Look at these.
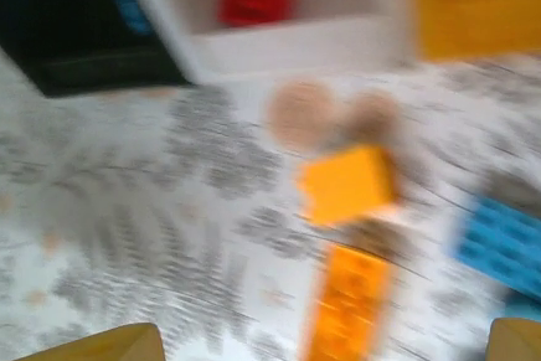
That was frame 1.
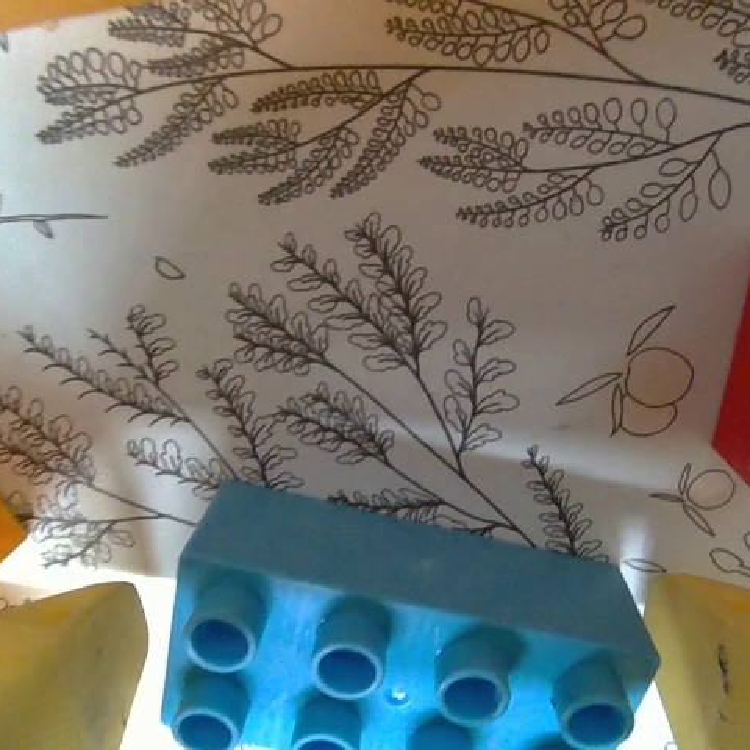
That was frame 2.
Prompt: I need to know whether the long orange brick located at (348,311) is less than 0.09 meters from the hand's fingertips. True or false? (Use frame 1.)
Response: false

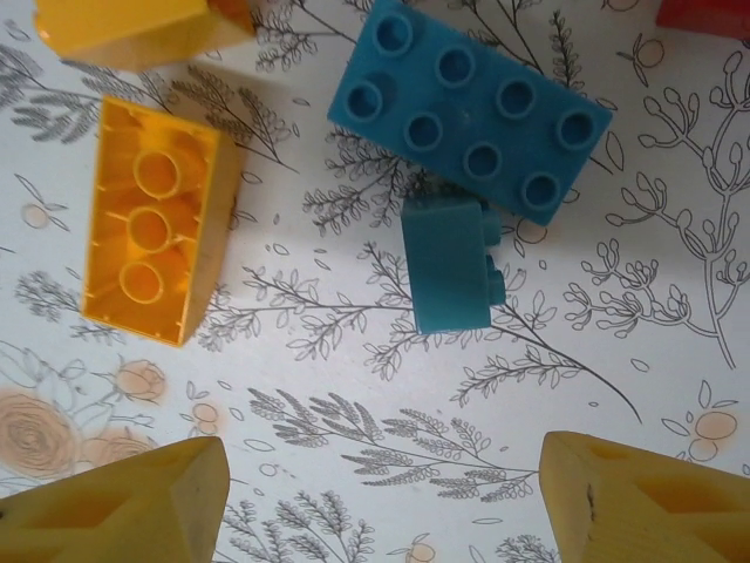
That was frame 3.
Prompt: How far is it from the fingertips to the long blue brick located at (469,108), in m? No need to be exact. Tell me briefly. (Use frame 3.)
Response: Roughly 0.08 meters.

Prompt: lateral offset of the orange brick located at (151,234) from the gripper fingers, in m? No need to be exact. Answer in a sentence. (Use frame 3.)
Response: It's 0.06 meters to the left.

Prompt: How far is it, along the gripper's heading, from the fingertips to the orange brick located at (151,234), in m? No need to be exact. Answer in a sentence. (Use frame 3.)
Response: That'd be 0.05 meters.

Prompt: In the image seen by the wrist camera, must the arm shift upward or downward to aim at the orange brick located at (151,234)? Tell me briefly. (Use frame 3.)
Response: Needs to go up.

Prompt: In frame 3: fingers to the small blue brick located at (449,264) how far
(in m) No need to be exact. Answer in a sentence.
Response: That's about 0.05 meters.

